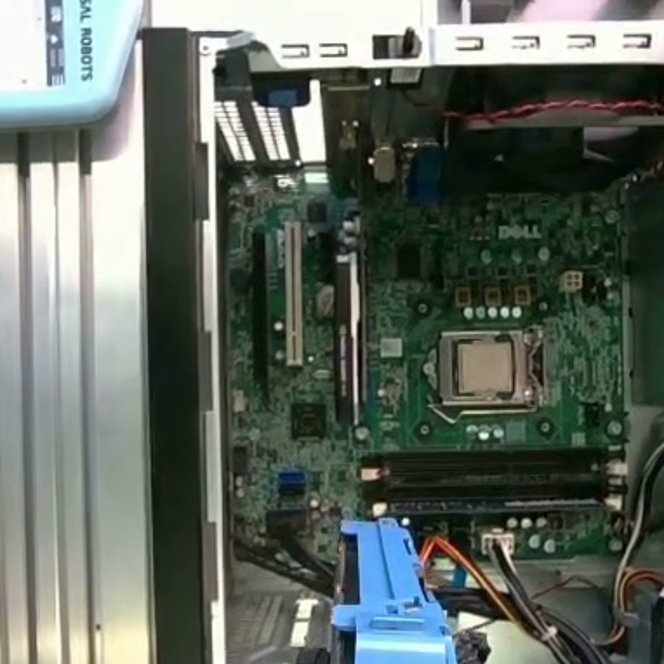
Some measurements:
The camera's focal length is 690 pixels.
Width across the motherboard, please.
0.244 metres.
What's the distance to the motherboard from the camera position?
0.420 metres.
